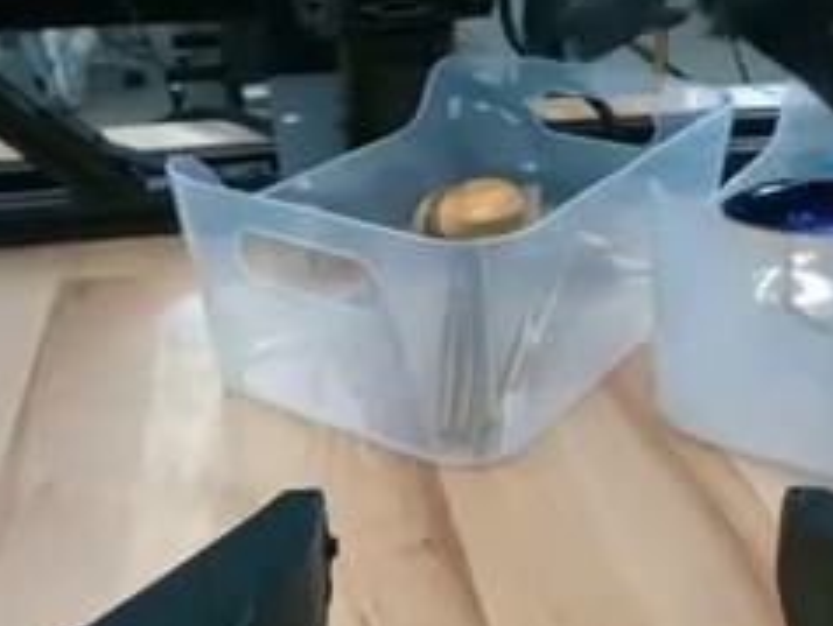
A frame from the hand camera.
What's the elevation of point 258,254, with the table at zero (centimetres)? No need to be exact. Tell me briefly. It's 6 centimetres up.
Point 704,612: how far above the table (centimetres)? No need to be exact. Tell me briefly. Its height is 0 centimetres.
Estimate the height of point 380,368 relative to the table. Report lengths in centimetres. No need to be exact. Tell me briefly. Its height is 3 centimetres.
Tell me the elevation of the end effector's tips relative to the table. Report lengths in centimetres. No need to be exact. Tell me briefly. The tips are 14 centimetres up.
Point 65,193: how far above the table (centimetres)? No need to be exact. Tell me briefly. It's 2 centimetres up.
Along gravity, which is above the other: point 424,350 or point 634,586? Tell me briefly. Point 424,350 is higher.
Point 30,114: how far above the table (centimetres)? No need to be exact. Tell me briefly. Its height is 6 centimetres.
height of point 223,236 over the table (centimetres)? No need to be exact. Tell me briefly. Its height is 6 centimetres.
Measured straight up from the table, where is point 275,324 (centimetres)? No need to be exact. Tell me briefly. It's 3 centimetres up.
